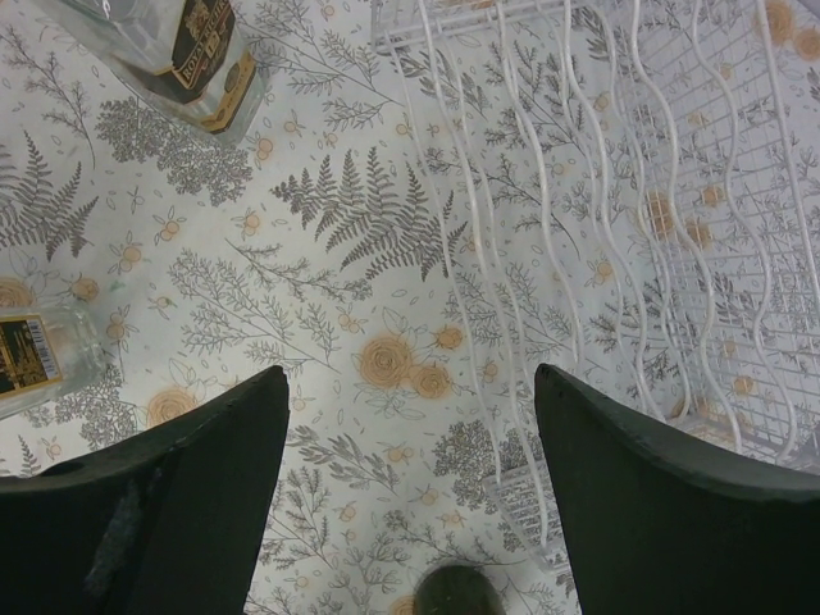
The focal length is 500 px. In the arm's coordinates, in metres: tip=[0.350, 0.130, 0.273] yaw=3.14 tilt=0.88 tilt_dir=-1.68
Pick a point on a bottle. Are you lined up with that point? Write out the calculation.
Bottle: at (181, 51)
Where the gripper would land if it went straight down: (374, 337)
Gap right in the image: about -0.098 m
Gap up in the image: about 0.149 m
Image right, in the arm's axes = (cos(yaw), sin(yaw)) = (cos(3.14), sin(3.14)) = (-1.000, 0.002)
Image up, in the arm's axes = (-sin(yaw), cos(yaw)) = (-0.002, -1.000)
Move = gap right * image right + gap up * image up = -0.098 * (-1.000, 0.002) + 0.149 * (-0.002, -1.000) = (0.098, -0.149) m
Target = tip + move = (0.350, 0.130) + (0.098, -0.149) = (0.448, -0.019) m
Distance to move = sqrt(0.098^2 + (-0.149)^2) = 0.178 m
Lined up (within 0.02 m)? 0.178 >= 0.02, so no
